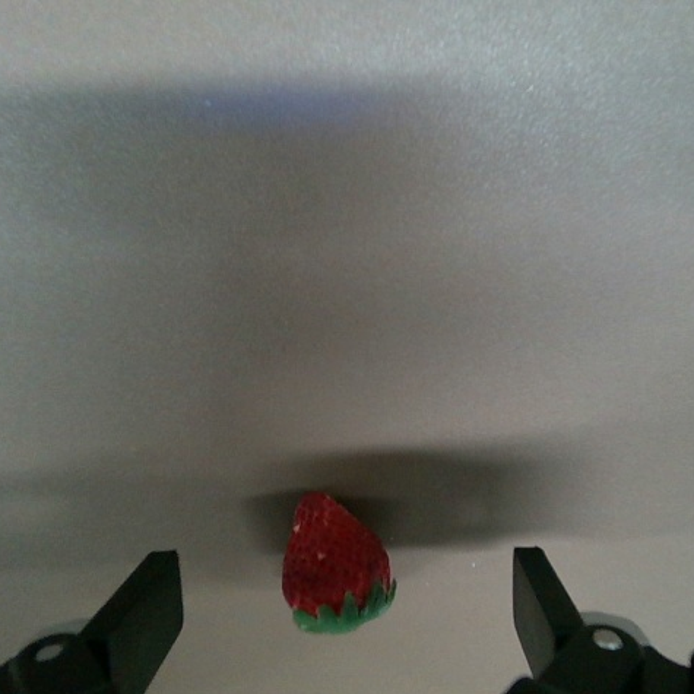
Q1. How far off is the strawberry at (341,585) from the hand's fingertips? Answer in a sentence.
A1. The strawberry at (341,585) is located 1.1 centimetres from the end effector's fingertips.

